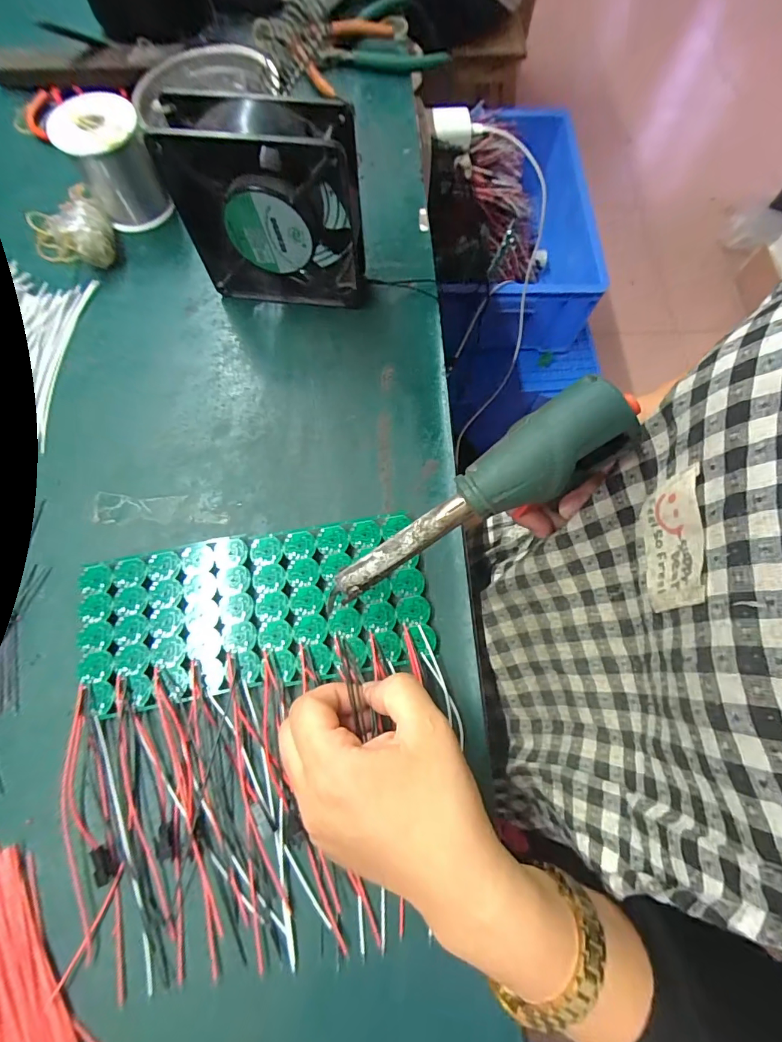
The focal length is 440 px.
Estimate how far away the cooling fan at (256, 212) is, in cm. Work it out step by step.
Endpoints: (149, 153), (357, 153)
Actual size: about 14.8 cm
Size in pixels = 357 - 149 = 208 px
Depth = focal length * actual size / size in pixels = 440 * 14.8 / 208 = 31.3 cm
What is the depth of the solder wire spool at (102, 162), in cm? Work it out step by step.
Endpoints: (80, 94), (136, 233)
Actual size: about 12.4 cm
Size in pixels = sqrt((136 - 80)^2 + (233 - 94)^2) = 150 px
Depth = focal length * actual size / size in pixels = 440 * 12.4 / 150 = 36.4 cm
